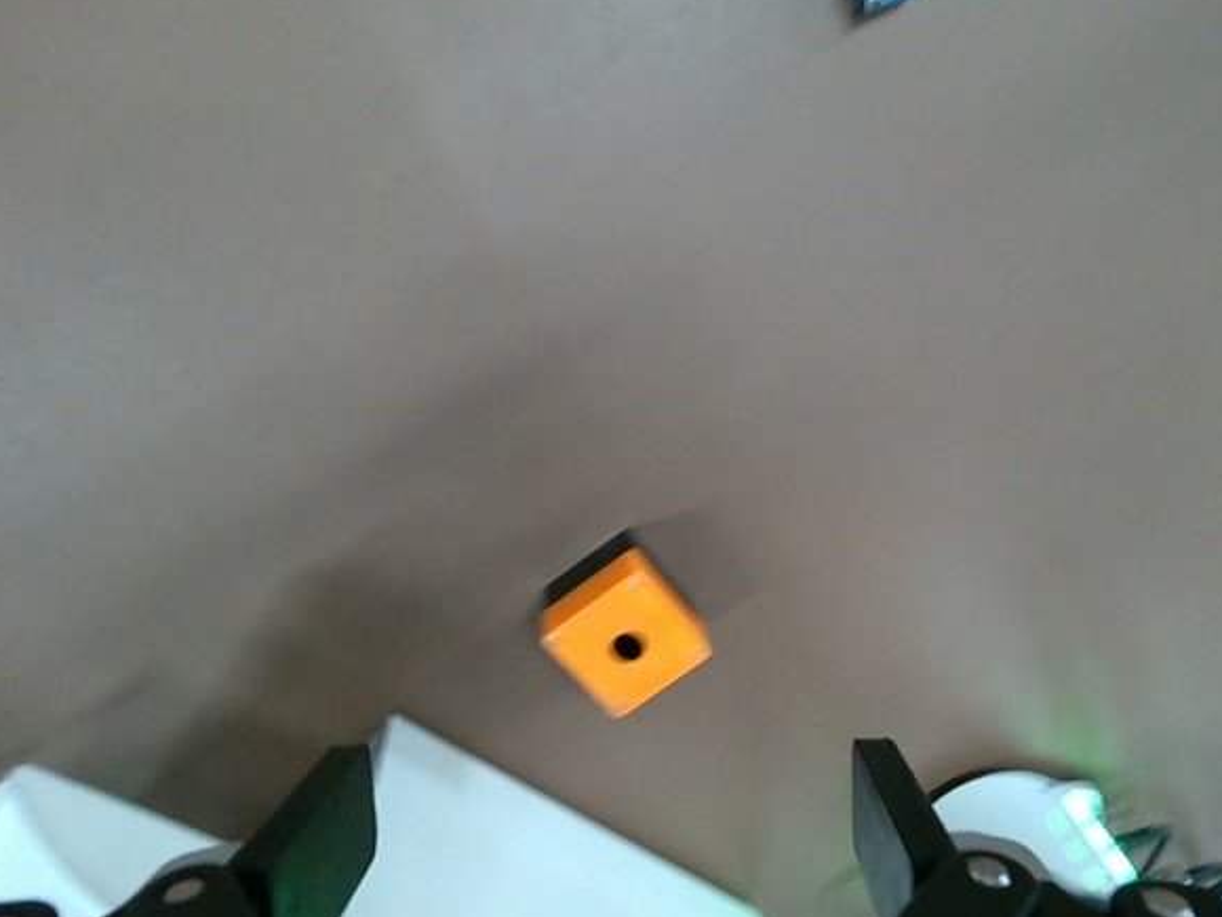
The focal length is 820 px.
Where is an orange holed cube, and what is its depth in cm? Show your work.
Position in the image: (616, 627)
Opposite edges: (569, 569), (667, 686)
Apparent size = sqrt((667 - 569)**2 + (686 - 569)**2) = 153 px
Actual size ~ 10.0 cm
Distance from the camera = focal length * actual size / apparent size = 820 * 10.0 / 153 = 53.6 cm
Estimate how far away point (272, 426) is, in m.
0.490
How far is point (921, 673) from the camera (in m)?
0.614
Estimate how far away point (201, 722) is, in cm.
55.0
